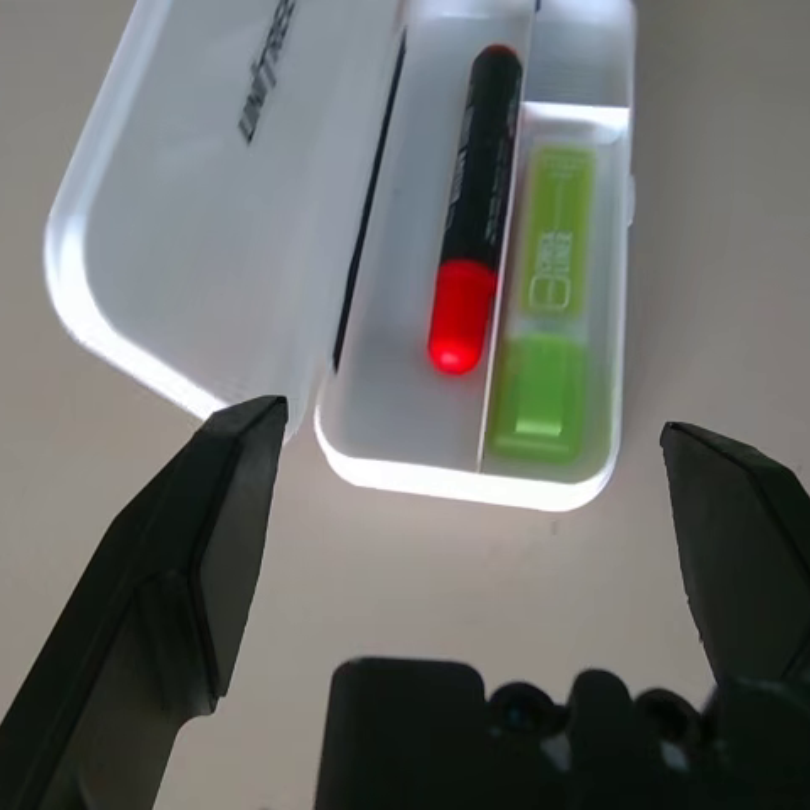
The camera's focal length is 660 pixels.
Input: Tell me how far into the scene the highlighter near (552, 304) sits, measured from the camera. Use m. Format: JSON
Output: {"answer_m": 0.197}
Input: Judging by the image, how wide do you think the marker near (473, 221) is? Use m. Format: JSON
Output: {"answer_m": 0.018}
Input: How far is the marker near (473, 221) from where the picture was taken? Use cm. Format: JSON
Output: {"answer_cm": 20.3}
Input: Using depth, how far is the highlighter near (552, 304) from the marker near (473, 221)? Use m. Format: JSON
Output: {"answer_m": 0.036}
